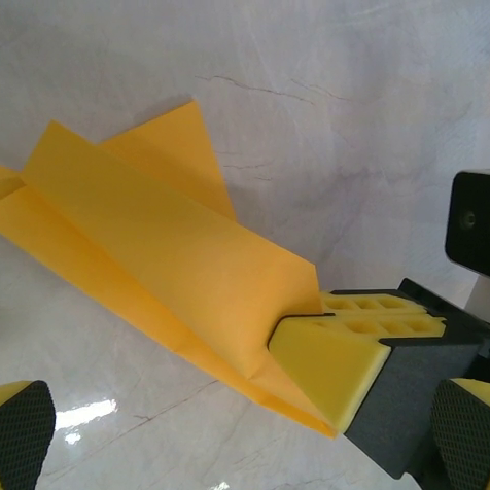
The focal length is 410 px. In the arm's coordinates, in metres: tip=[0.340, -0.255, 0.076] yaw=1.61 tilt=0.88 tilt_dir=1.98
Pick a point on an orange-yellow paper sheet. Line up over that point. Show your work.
Orange-yellow paper sheet: at (128, 216)
Where the gripper would land: (108, 339)
Offset right in the image ≈ -0.002 m
Offset up in the image ≈ 0.040 m
Image right, in the arm's axes = (cos(yaw), sin(yaw)) = (cos(1.61), sin(1.61)) = (-0.039, 0.999)
Image up, in the arm's axes = (-sin(yaw), cos(yaw)) = (-0.999, -0.039)
Move = offset right · image right + offset up · image up = -0.002 · (-0.039, 0.999) + 0.040 · (-0.999, -0.039) = (-0.040, -0.004) m
New position = tip + move = (0.340, -0.255) + (-0.040, -0.004) = (0.300, -0.259) m
Distance to move = √((-0.040)² + (-0.004)²) = 0.040 m
Already lined up (within 0.02 m)? 0.040 ≥ 0.02, so no
